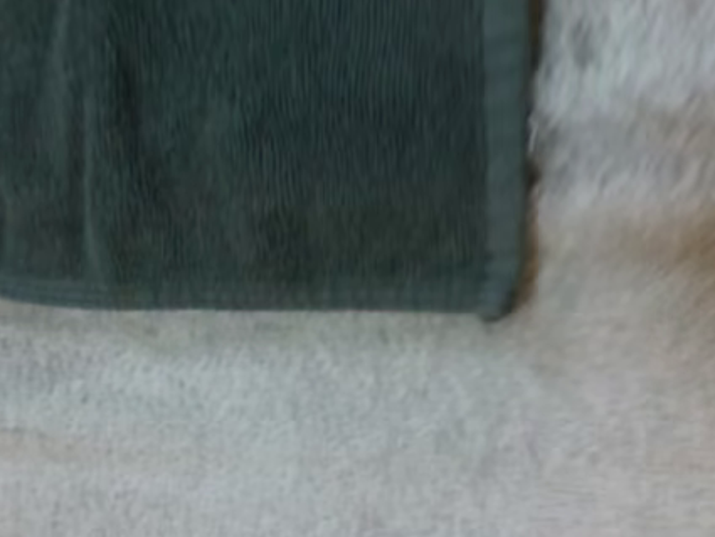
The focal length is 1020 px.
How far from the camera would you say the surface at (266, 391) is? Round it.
about 0.33 m
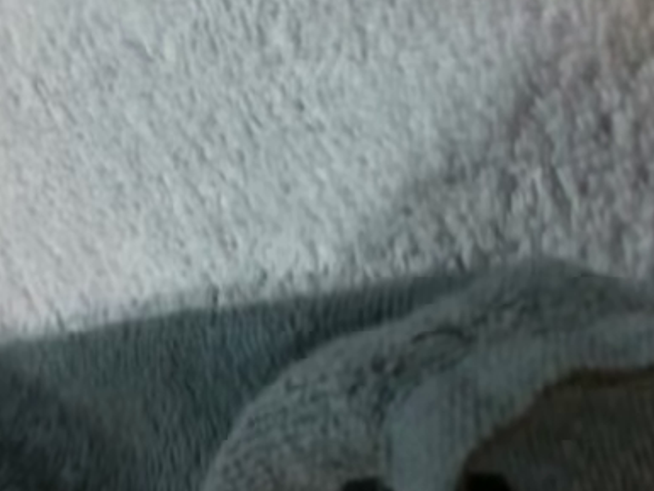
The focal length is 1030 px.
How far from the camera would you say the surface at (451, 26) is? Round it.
about 0.17 m
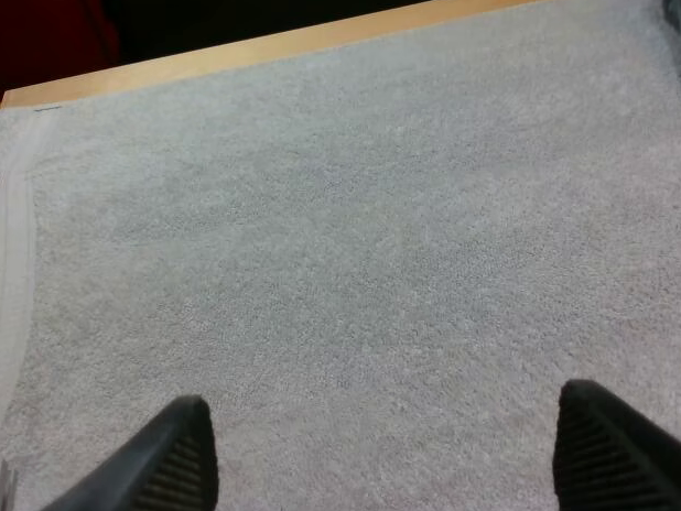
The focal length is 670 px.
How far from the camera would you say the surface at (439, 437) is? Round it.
about 0.35 m
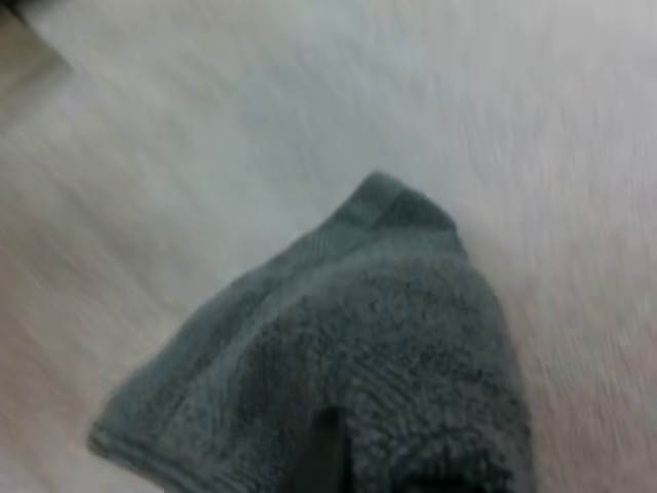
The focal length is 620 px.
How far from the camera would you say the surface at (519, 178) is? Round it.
about 0.38 m
